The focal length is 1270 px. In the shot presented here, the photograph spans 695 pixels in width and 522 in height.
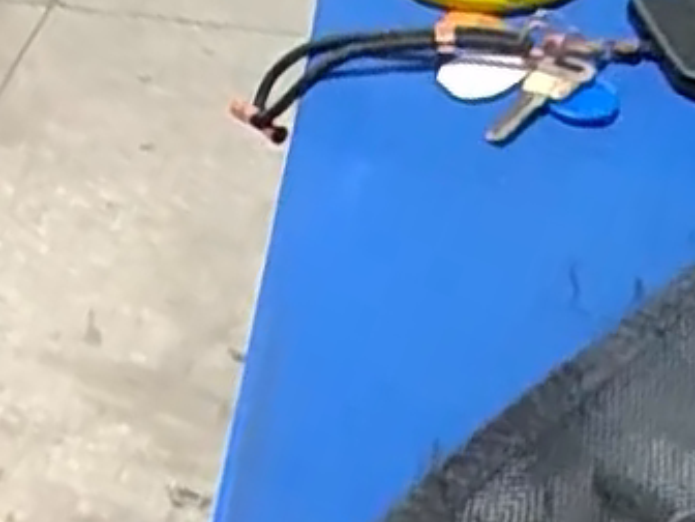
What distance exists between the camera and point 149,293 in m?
1.521

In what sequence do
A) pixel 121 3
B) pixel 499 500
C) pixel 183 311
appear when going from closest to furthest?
pixel 499 500, pixel 183 311, pixel 121 3

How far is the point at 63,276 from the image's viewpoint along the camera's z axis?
1537 mm

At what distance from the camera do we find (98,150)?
1.720m

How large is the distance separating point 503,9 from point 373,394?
25.0cm

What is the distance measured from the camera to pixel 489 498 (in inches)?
15.17

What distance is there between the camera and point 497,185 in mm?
501

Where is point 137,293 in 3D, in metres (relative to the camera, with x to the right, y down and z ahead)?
(-0.254, 0.038, 1.519)

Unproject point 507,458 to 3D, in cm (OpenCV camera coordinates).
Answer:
(4.8, 6.0, 39.7)

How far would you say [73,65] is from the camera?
1.868 metres

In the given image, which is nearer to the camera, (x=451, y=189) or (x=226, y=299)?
(x=451, y=189)

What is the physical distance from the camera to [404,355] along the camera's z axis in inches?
16.74

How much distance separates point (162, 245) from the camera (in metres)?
1.586

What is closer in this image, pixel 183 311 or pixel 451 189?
pixel 451 189

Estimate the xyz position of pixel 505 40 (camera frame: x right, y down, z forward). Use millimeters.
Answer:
(69, -97, 556)

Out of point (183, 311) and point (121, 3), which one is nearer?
point (183, 311)

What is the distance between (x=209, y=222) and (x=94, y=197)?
0.512 ft

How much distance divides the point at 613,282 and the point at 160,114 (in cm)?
141.8

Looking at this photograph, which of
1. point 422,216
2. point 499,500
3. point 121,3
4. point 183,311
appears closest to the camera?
point 499,500

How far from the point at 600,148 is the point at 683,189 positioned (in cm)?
3.8

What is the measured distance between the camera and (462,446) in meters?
0.398

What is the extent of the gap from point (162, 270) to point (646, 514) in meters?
1.218

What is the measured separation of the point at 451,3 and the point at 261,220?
1044mm
